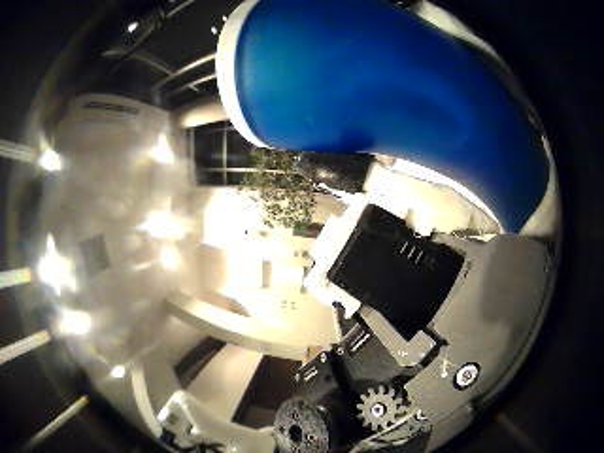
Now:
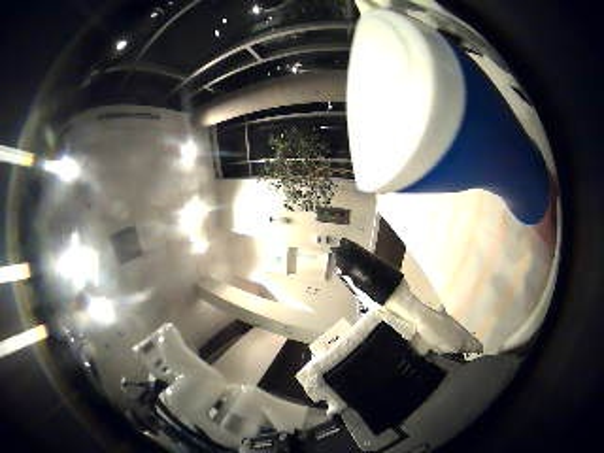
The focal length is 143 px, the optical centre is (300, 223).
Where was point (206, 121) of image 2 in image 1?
[185, 123]
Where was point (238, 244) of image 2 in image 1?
[209, 257]
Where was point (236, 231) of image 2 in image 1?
[208, 243]
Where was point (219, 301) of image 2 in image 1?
[190, 317]
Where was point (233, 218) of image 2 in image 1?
[205, 229]
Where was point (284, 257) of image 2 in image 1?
[258, 271]
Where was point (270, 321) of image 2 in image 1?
[246, 338]
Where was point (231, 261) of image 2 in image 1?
[201, 275]
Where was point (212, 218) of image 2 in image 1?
[184, 228]
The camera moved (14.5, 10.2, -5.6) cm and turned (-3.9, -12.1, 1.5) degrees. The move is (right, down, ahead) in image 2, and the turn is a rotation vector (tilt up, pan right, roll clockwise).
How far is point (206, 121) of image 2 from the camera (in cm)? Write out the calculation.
In image 1: (185, 123)
Lens distortion: too large to triangulate
Depth ≈ 231.0 cm
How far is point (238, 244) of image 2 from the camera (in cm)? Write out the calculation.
In image 1: (209, 257)
Lens distortion: too large to triangulate
Depth ≈ 386.3 cm
